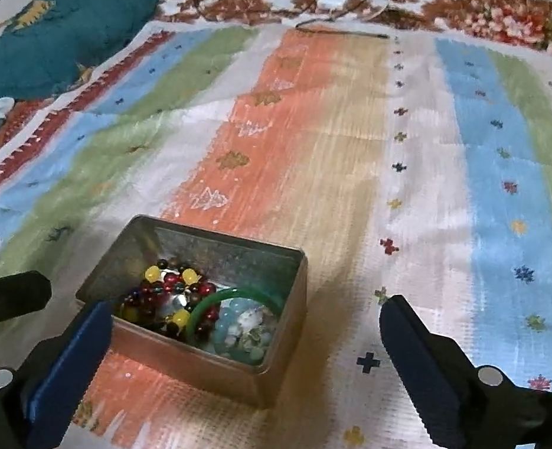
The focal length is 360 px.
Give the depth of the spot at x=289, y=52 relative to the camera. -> The depth is 24.4 inches.
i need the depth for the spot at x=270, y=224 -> The spot at x=270, y=224 sits about 13.7 inches away.
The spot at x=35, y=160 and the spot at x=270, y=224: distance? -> I'd say 15.6 inches.
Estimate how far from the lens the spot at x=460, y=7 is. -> About 28.5 inches from the camera.
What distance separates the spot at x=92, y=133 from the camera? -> Estimated at 19.5 inches.
